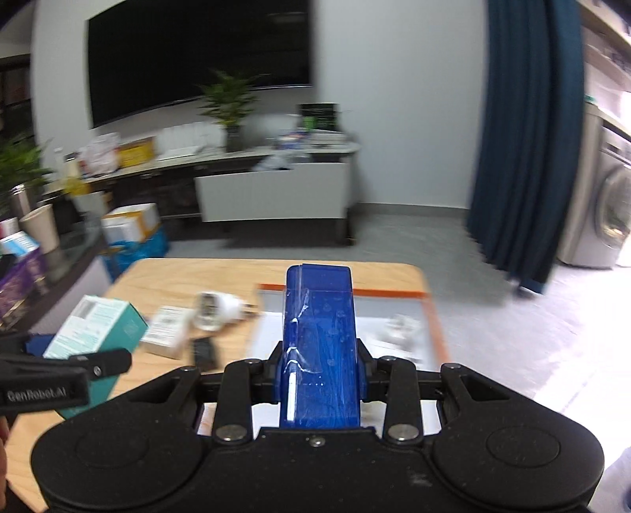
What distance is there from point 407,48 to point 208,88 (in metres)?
1.014

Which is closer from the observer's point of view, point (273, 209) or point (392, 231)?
point (273, 209)

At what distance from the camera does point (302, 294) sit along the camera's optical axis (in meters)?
0.127

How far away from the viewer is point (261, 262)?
1.797 feet

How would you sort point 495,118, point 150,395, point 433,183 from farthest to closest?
1. point 433,183
2. point 495,118
3. point 150,395

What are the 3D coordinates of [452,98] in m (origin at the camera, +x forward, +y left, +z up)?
(1.251, -0.728, 0.961)

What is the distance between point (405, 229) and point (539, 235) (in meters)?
0.793

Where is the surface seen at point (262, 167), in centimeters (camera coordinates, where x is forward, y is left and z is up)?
(112.5, 22.5, 44.4)

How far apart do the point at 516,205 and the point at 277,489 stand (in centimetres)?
134.1

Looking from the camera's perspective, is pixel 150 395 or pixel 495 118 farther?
pixel 495 118

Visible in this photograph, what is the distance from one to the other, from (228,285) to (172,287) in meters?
0.109

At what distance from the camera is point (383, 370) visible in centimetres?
10.0

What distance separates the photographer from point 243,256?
4.403ft

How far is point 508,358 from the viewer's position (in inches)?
30.93

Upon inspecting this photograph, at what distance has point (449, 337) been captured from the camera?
0.888 m

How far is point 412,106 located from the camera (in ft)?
4.303

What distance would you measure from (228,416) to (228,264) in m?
0.508

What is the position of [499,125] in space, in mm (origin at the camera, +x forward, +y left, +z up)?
(1048, -854, 705)

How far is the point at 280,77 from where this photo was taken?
1199 mm

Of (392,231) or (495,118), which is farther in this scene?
(392,231)

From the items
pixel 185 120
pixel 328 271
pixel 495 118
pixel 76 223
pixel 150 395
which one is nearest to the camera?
pixel 150 395

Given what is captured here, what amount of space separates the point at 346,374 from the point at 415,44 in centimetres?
165.7

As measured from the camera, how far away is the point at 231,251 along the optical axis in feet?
4.520
